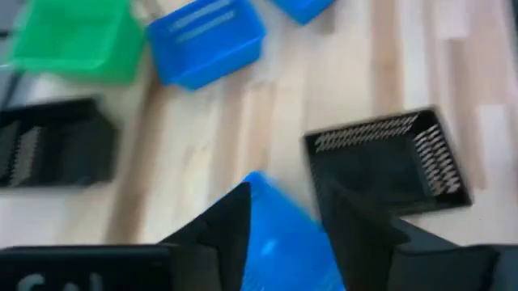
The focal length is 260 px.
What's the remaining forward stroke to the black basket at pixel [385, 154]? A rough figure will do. 22 centimetres
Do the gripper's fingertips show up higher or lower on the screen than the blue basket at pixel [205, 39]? lower
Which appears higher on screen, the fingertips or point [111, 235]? the fingertips
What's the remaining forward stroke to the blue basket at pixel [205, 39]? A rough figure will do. 39 centimetres
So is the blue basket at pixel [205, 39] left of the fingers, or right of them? left
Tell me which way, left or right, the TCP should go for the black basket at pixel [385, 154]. right
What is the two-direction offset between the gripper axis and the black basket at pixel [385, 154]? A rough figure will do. right: 15 centimetres and down: 7 centimetres
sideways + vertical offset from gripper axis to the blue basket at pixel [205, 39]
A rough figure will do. left: 11 centimetres and up: 8 centimetres
